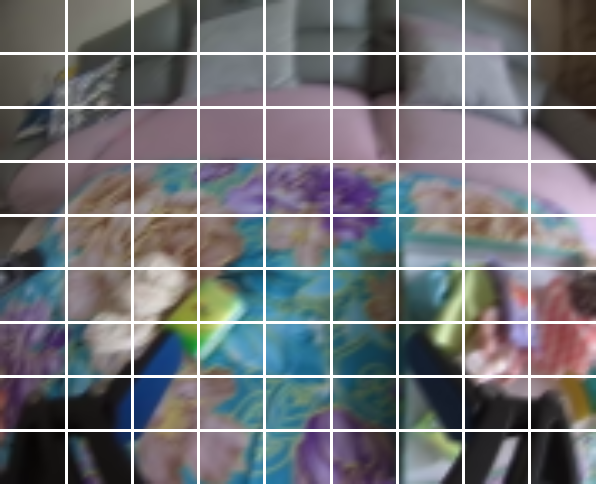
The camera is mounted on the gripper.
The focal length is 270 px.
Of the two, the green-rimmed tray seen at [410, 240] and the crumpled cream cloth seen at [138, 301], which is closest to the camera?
the crumpled cream cloth

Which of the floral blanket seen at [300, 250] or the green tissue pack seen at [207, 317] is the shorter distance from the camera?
the green tissue pack

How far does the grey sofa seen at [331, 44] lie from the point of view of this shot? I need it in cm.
74.0 cm

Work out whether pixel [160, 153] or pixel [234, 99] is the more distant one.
pixel [234, 99]

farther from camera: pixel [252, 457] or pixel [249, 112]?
pixel [249, 112]

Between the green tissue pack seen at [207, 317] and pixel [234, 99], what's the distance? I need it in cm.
65.5 cm

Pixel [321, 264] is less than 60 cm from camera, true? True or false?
true

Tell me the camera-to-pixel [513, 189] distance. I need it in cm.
38.2 cm

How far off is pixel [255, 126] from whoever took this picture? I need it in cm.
52.4 cm

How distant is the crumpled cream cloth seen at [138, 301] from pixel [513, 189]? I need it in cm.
60.1 cm

